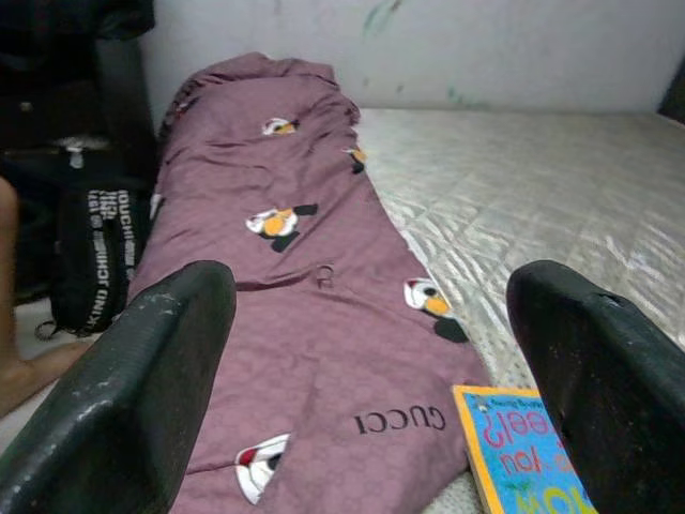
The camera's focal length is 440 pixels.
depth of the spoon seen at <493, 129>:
not in this picture
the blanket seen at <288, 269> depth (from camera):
68 cm
